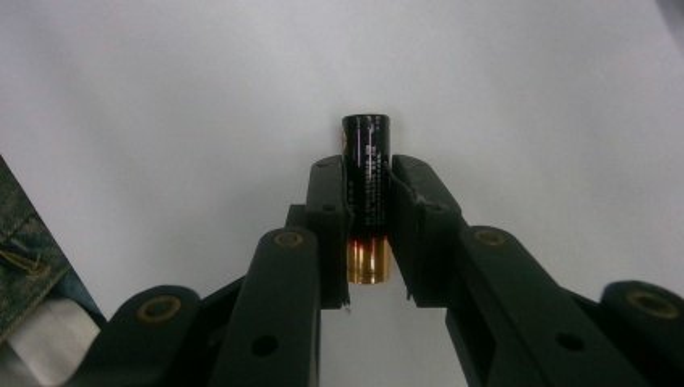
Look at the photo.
pixel (x=313, y=58)–the battery at (x=367, y=194) distance - 0.048 metres.
pixel (x=670, y=231) → pixel (x=186, y=268) length - 0.157 metres.
